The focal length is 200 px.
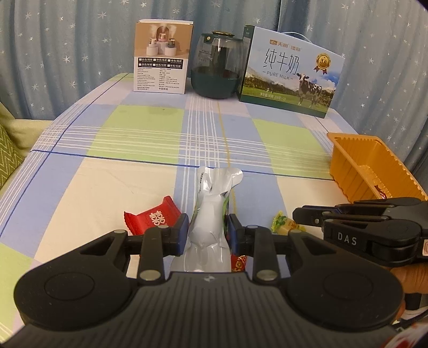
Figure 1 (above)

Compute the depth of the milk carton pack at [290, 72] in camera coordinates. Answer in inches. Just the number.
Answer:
17.3
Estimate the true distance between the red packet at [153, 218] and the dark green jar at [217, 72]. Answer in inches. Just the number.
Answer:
15.2
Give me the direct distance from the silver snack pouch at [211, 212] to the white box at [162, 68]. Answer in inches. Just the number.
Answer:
16.2
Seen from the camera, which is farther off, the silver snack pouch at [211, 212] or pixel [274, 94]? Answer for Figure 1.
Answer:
pixel [274, 94]
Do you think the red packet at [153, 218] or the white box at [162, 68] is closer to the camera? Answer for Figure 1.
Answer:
red packet
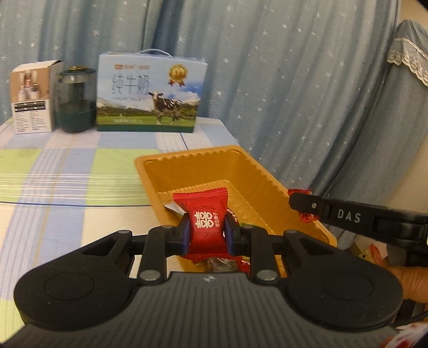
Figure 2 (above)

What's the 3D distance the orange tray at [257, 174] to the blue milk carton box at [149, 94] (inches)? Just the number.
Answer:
13.0
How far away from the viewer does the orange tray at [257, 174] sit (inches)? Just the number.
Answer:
14.3
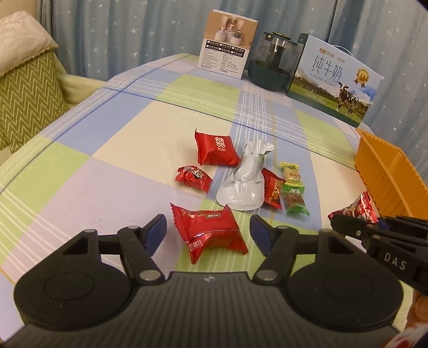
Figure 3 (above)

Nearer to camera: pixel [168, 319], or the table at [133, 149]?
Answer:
pixel [168, 319]
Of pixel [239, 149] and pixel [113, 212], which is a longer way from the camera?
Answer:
pixel [239, 149]
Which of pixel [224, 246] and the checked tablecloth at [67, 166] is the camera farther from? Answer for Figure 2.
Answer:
checked tablecloth at [67, 166]
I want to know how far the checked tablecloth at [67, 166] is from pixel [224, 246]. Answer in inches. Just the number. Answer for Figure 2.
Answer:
14.5
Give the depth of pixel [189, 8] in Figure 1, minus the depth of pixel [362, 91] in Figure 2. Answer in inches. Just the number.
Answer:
-14.7
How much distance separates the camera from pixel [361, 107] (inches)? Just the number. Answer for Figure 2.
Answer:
36.1
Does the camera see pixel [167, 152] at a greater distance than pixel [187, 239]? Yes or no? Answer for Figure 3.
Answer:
Yes
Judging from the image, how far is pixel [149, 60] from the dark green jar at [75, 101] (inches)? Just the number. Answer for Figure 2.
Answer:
8.3
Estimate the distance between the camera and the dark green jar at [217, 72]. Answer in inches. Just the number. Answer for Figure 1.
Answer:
17.4
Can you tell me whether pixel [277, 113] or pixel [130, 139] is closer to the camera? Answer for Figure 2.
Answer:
pixel [130, 139]
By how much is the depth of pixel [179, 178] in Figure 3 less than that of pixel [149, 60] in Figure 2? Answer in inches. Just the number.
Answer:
8.2
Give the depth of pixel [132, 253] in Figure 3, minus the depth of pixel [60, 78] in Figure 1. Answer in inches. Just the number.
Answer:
-21.3
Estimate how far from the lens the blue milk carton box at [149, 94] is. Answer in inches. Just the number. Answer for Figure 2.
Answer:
18.5
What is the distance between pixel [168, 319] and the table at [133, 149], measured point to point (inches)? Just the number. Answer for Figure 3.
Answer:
8.9
